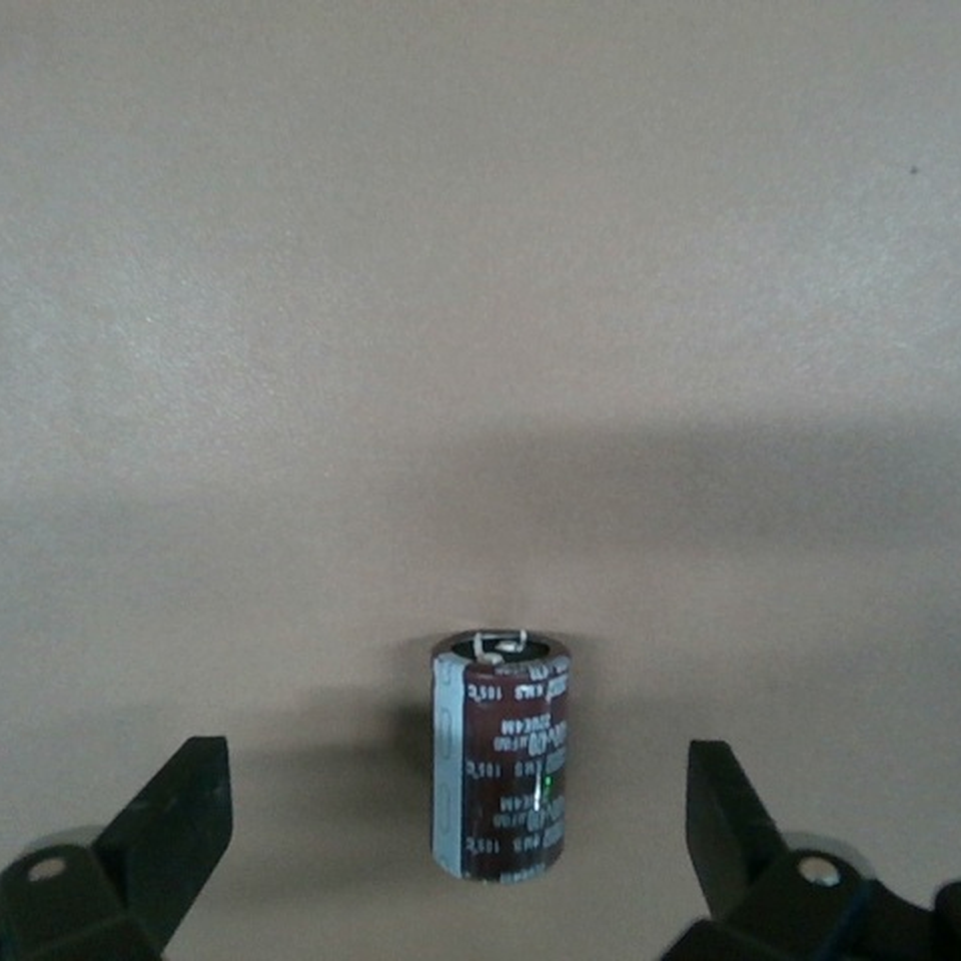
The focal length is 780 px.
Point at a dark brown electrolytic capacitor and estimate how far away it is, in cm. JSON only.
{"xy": [503, 757], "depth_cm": 15.7}
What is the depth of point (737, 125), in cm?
17.5
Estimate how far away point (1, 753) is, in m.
0.182
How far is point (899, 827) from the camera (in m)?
0.192
